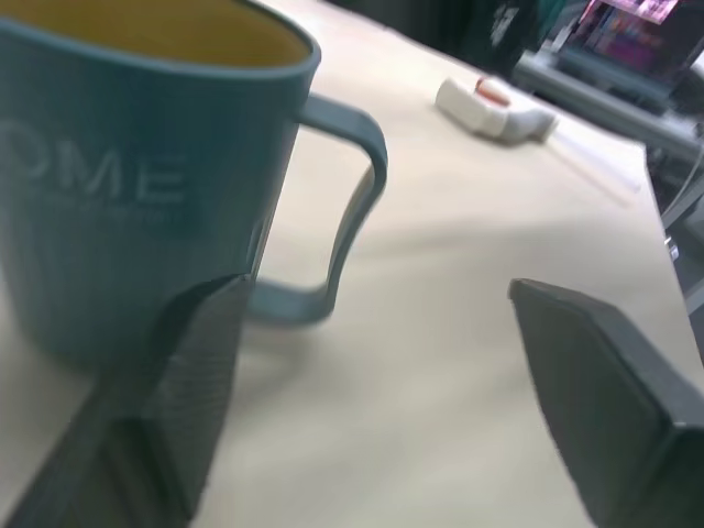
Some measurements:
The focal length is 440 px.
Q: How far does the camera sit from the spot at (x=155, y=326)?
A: 7.1 cm.
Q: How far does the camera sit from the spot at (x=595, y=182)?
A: 41.5 cm.
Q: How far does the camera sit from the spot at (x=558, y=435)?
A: 8.3 cm.
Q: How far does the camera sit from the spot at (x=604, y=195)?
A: 39.8 cm.
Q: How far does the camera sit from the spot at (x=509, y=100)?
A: 44.4 cm.
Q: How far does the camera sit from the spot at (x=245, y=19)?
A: 12.6 cm.
